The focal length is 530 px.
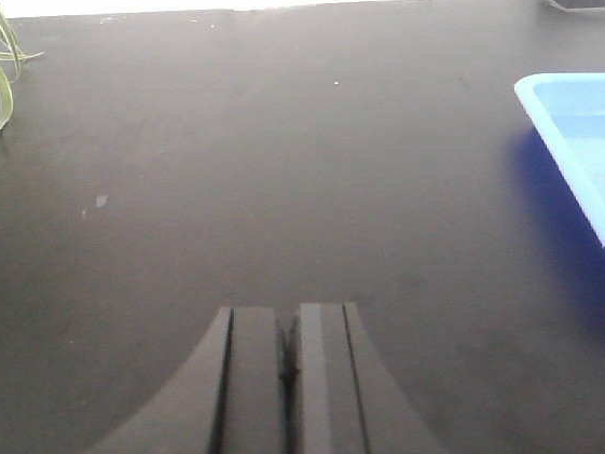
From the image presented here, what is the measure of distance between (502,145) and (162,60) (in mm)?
392

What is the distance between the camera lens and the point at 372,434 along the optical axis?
0.077 meters

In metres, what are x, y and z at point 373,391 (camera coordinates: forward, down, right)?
(0.087, 0.026, 0.011)

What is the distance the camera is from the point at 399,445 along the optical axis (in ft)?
0.244

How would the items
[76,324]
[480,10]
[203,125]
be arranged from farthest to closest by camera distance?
[480,10] > [203,125] > [76,324]

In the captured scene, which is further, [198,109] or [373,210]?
[198,109]

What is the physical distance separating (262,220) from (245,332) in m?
0.261

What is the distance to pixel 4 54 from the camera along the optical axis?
62.4cm

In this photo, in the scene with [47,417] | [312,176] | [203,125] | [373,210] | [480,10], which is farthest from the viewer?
[480,10]

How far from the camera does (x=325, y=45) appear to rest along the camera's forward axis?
63.3 cm

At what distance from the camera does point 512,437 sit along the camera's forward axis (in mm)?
235

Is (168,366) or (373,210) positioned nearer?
(168,366)

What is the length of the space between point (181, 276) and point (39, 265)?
0.307 feet

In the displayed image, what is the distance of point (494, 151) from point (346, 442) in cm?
38.5

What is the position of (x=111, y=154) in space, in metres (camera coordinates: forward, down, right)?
(0.442, -0.061, -0.160)

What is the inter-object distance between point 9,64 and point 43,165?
265 millimetres

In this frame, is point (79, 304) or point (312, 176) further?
point (312, 176)

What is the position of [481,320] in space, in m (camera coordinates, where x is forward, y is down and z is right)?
(0.287, 0.049, 0.094)

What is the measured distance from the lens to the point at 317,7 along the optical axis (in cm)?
75.2

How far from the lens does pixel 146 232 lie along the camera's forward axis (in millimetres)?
358

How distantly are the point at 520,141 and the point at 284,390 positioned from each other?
396mm

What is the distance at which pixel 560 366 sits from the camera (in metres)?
0.264

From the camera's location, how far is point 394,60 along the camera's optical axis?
582 mm
